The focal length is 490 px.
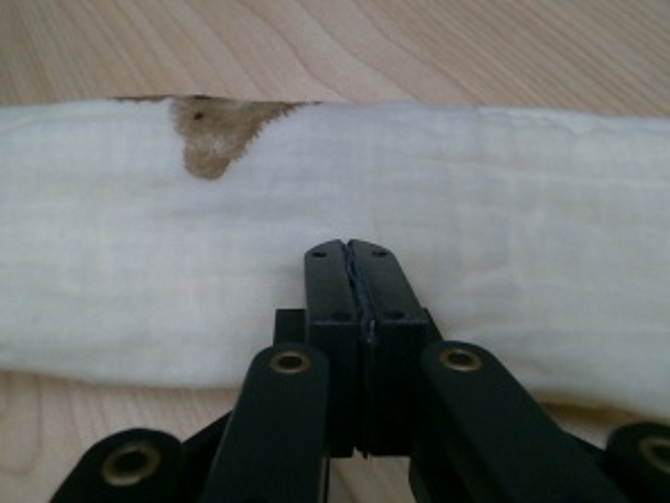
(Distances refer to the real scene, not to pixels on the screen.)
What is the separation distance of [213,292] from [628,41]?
145mm

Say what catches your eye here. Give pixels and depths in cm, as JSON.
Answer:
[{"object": "cloth", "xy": [504, 201], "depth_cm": 10.1}]

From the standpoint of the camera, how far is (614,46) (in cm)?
15.1

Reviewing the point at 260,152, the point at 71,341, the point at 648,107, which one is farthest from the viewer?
the point at 648,107

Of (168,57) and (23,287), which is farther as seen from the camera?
(168,57)

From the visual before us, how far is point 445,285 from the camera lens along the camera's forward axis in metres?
0.096

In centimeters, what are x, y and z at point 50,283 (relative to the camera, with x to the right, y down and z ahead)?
(-5.5, 0.6, 9.1)

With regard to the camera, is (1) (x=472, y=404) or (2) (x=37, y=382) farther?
(2) (x=37, y=382)

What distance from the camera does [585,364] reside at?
0.090m

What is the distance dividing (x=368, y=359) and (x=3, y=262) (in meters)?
0.073

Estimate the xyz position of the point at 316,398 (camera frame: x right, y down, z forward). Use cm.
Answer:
(-0.2, 1.8, 6.2)

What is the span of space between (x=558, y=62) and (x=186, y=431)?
14.2 centimetres

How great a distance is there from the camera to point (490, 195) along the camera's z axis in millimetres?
102

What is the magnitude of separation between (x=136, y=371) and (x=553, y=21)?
155mm

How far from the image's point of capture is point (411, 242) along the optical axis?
99mm

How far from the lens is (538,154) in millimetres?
109

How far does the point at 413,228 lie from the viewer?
100 mm

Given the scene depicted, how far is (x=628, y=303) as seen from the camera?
3.72 inches
